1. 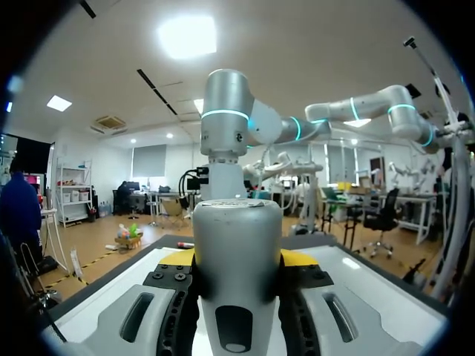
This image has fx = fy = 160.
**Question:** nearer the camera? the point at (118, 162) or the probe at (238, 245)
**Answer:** the probe at (238, 245)

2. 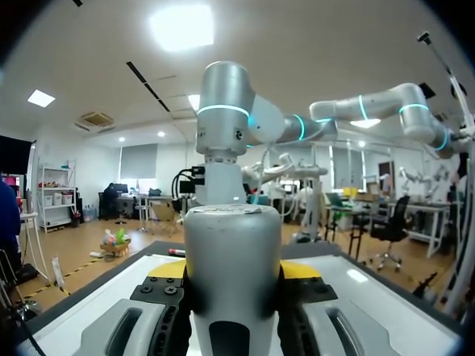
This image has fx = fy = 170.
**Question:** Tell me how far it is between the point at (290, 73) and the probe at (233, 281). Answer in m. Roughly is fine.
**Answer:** approx. 2.7 m

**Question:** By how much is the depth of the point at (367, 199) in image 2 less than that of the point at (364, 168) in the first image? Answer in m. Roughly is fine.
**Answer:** 1.0 m

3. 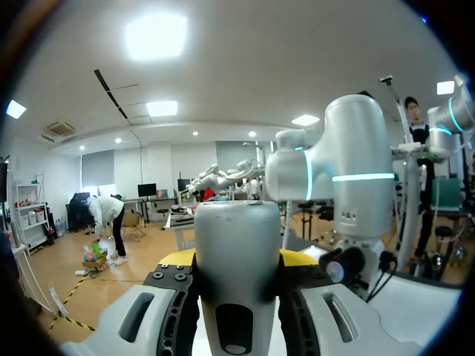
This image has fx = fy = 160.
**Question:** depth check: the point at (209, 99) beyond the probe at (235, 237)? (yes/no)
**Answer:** yes

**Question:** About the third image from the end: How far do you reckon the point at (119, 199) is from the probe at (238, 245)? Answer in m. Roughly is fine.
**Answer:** approx. 5.7 m

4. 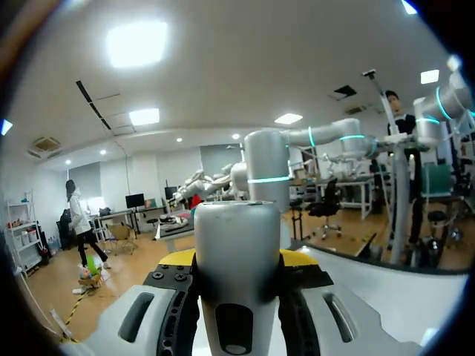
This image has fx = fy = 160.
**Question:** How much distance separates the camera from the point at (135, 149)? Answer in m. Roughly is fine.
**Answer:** approx. 3.7 m

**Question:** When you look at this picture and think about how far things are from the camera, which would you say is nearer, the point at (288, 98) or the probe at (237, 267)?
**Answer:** the probe at (237, 267)

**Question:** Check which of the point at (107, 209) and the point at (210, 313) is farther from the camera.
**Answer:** the point at (107, 209)

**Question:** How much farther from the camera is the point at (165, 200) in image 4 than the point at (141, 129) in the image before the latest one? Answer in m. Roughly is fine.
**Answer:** 1.2 m

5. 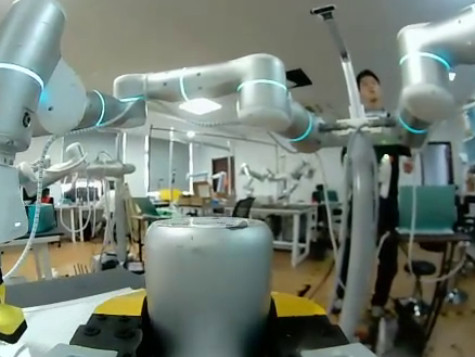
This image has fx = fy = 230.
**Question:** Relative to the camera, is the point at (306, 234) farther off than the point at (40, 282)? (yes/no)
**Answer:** yes

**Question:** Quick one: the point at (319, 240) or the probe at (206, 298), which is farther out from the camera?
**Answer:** the point at (319, 240)

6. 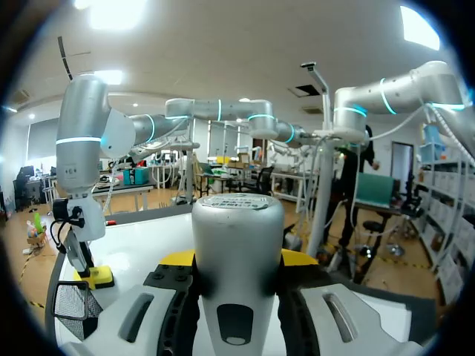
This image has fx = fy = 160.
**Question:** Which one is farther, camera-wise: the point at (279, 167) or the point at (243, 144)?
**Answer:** the point at (243, 144)

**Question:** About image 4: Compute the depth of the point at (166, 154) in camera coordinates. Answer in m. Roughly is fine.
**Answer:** approx. 4.5 m

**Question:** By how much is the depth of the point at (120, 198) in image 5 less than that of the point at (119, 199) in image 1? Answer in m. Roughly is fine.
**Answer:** 2.1 m

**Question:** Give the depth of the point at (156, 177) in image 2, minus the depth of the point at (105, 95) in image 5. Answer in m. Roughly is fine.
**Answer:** 4.2 m

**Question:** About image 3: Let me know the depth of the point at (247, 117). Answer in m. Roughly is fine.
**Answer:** approx. 3.7 m

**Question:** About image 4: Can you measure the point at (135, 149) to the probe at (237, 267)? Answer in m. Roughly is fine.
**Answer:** approx. 4.9 m

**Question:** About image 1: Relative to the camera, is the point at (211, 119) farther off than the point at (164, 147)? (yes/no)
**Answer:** no

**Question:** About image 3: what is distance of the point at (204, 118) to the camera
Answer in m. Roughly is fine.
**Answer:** approx. 3.5 m

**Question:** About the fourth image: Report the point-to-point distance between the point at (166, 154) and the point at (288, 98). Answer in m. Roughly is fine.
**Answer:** approx. 3.8 m

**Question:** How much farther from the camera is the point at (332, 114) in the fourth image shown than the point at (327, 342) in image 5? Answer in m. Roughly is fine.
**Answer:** 3.5 m

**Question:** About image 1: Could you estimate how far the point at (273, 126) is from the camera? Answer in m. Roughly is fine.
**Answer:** approx. 0.4 m

